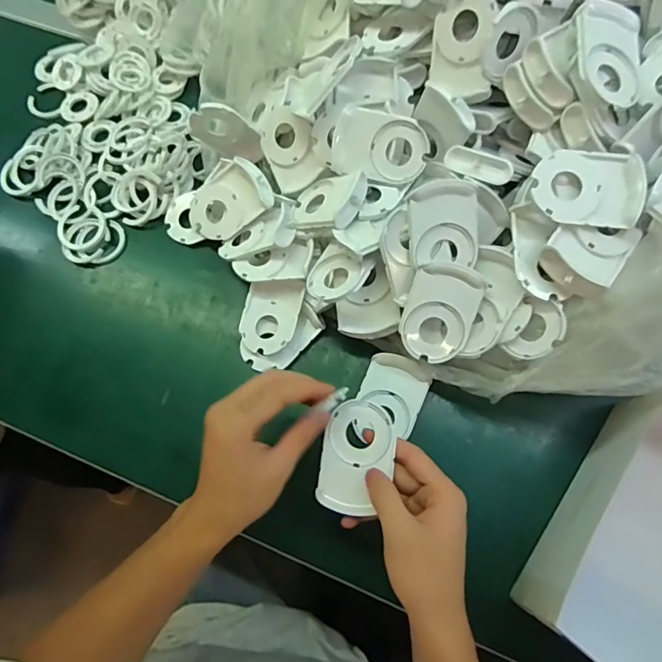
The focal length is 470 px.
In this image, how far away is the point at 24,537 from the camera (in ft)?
3.770

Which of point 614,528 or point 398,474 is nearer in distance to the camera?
point 398,474

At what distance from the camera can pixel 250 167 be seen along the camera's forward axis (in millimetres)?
469

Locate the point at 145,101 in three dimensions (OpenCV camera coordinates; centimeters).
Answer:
(-21.9, -27.1, 56.8)

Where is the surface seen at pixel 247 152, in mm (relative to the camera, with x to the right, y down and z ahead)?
(-90, -192, 518)

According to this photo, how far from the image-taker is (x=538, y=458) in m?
0.418

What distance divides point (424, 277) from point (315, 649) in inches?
16.90

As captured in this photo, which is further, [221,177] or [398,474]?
[221,177]

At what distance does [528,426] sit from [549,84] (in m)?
0.293

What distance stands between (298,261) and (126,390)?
20.8cm

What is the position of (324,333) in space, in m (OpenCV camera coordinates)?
(-0.007, 0.003, 0.473)

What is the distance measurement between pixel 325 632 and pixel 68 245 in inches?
20.25

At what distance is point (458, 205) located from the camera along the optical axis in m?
0.386

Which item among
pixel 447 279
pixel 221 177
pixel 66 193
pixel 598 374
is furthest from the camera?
pixel 66 193

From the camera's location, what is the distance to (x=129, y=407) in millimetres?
458

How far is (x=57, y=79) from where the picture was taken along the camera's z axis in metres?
0.600

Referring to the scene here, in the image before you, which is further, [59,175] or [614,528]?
[59,175]

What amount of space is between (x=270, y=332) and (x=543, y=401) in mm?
264

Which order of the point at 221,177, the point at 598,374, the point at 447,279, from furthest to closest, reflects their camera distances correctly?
the point at 221,177
the point at 447,279
the point at 598,374

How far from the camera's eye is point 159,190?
20.45 inches

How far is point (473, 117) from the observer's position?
0.409 meters

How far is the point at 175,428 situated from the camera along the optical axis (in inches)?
17.74

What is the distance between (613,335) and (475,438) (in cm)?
14.9
